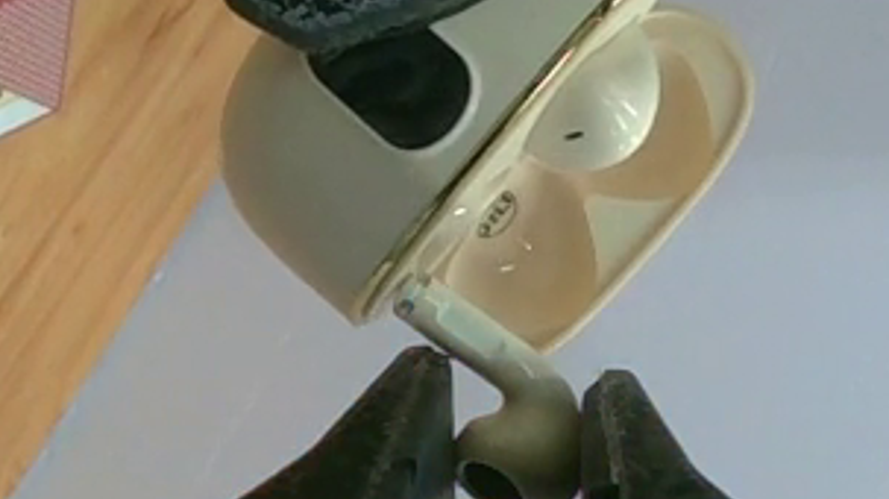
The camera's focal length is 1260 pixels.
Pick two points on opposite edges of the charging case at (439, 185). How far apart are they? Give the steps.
Real size ≈ 6.2 cm
Endpoints: (257, 234), (753, 102)
Apparent size = √((753 − 257)² + (234 − 102)²) = 513 px
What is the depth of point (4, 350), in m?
0.602
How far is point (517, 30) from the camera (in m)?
0.132
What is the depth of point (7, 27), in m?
0.455
